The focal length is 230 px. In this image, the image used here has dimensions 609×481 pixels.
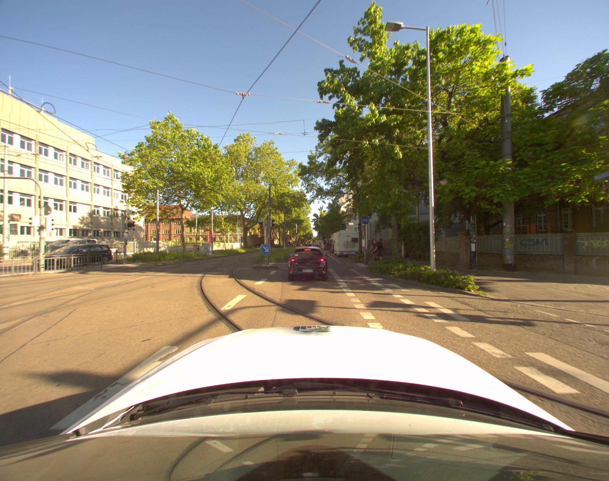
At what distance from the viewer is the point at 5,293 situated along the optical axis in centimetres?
768

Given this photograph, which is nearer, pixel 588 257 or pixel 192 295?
pixel 192 295

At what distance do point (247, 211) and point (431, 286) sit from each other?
4315 centimetres

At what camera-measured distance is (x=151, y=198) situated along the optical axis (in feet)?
75.0

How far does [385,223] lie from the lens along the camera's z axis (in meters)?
31.8

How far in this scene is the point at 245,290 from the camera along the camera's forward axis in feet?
24.9

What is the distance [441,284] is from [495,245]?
6.40m

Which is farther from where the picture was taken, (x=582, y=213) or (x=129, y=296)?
(x=582, y=213)

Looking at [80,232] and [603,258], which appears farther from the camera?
[80,232]

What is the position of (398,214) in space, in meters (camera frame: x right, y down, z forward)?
(4.52, -1.20, 11.43)

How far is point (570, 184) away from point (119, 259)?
27.9m

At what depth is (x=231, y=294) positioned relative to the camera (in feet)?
23.2

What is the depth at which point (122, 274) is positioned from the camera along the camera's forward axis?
12520mm

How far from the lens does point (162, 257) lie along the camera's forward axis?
20.4m

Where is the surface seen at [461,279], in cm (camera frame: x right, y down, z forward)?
(512, 135, 766)

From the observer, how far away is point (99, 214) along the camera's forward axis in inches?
1976

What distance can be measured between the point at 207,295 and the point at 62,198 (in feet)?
185

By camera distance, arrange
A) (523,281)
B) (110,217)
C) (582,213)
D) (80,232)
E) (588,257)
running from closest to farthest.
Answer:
1. (523,281)
2. (588,257)
3. (582,213)
4. (80,232)
5. (110,217)

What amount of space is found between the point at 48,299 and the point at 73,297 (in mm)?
601

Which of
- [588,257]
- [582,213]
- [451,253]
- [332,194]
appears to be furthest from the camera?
[582,213]

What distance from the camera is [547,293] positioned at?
6.81m

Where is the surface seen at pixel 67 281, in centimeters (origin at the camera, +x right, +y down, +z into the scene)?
(-1091, 189, 1031)

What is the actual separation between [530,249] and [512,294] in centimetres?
600
